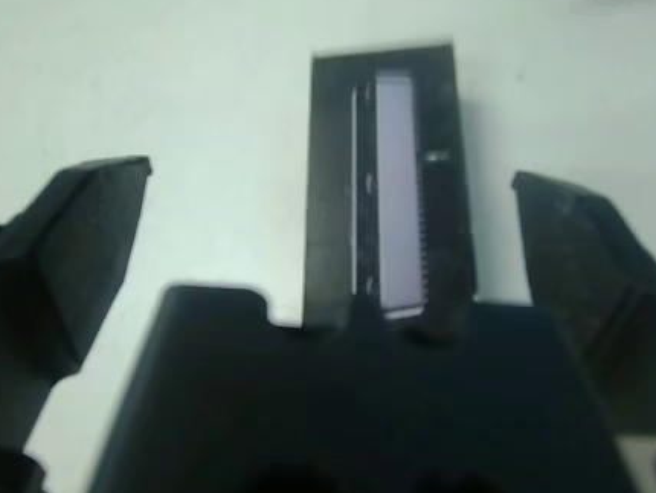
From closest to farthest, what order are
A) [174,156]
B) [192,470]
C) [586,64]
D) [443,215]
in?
[192,470] < [443,215] < [586,64] < [174,156]

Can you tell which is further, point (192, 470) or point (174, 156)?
point (174, 156)

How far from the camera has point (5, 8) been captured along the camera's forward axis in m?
0.292

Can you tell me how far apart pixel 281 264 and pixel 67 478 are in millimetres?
106

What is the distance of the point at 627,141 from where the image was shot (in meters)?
0.164

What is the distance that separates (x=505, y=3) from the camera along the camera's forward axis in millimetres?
198

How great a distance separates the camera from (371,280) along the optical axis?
0.476 ft

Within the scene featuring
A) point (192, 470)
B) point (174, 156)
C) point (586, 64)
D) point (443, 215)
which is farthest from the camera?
point (174, 156)

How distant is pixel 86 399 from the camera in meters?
0.176

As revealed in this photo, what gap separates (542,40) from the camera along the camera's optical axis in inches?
7.37

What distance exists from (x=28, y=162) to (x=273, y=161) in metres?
0.137

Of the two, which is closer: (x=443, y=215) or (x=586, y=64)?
(x=443, y=215)

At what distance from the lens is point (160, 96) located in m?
0.226

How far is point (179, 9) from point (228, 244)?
0.154 m

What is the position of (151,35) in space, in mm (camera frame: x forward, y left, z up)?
(245, 99, 119)

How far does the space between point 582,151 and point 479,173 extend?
0.124 ft

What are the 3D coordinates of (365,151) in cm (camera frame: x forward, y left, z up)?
(16.3, -1.4, 3.5)

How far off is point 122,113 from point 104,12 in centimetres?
8.7

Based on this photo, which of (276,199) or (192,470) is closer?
(192,470)

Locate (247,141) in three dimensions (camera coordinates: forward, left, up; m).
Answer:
(0.203, 0.037, 0.048)

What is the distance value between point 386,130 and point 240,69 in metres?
0.098

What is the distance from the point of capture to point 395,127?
6.42 inches

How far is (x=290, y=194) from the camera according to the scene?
18.7 centimetres
